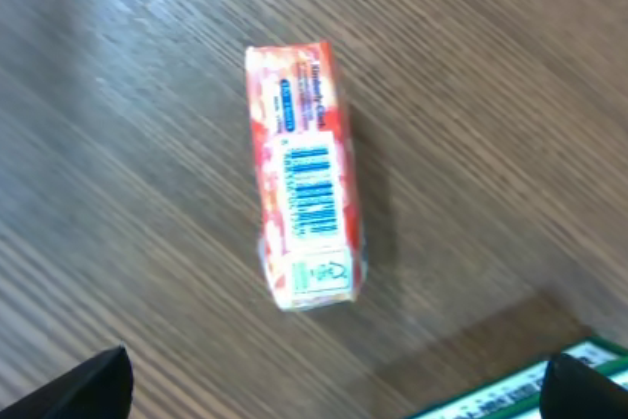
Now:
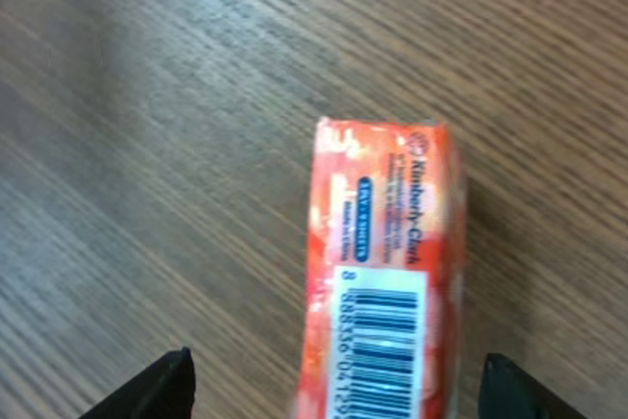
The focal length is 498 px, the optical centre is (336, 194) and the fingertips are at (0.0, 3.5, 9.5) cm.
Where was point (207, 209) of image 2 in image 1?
[151, 115]
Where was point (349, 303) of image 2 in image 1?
[287, 159]
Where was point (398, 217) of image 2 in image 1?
[308, 101]
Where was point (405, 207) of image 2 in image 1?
[311, 93]
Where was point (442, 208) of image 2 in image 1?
[334, 92]
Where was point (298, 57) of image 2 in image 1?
[232, 5]
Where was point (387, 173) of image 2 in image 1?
[297, 74]
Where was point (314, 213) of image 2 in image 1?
[252, 108]
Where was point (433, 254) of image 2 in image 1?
[333, 120]
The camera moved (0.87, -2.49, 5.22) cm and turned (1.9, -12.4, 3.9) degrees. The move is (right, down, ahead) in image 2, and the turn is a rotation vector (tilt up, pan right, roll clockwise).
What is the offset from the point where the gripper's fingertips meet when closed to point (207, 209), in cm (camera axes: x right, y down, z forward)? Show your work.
Match in image 1: (151, 115)
Lens distortion: small
Corrected for the turn = (151, 115) rotated by (-1.9, 12.4, -3.9) degrees = (263, 144)
Shift in y = 144 - 209 = -65 px
Pixels from centre = 144 - 194 = -50 px
Depth = (focal length · move down - pixels from centre · move ahead) / shift = (498 · (-2.49) - (-50) · 5.22) / (-65) = (-1240.02 - (-261)) / (-65) = -979.02 / (-65) = 15.1 cm
Right of the camera = (x - centre x) · depth / focal length = (207 - 336) · 15.1 / 498 = -3.9 cm
Down from the camera = (y - centre y) · depth / focal length = (209 - 194) · 15.1 / 498 = 0.5 cm
From the fingertips = (right, down, depth) - fingertips = (-3.9, 0.5, 15.1) - (0.0, 3.5, 9.5) = (-3.9, -3.0, 5.6) cm
Is that point where the fingertips would close? no
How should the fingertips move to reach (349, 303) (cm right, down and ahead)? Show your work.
Match in image 1: (287, 159)
Lens distortion: small
Corrected for the turn = (287, 159) rotated by (-1.9, 12.4, -3.9) degrees = (393, 175)
Shift in y = 175 - 303 = -128 px
Pixels from centre = 175 - 194 = -19 px
Depth = (focal length · move down - pixels from centre · move ahead) / shift = (498 · (-2.49) - (-19) · 5.22) / (-128) = (-1240.02 - (-99.18)) / (-128) = -1140.84 / (-128) = 8.9 cm
Right of the camera = (x - centre x) · depth / focal length = (349 - 336) · 8.9 / 498 = 0.2 cm
Down from the camera = (y - centre y) · depth / focal length = (303 - 194) · 8.9 / 498 = 1.9 cm
From the fingertips = (right, down, depth) - fingertips = (0.2, 1.9, 8.9) - (0.0, 3.5, 9.5) = (0.2, -1.6, -0.6) cm
Is that point where the fingertips would close? maybe
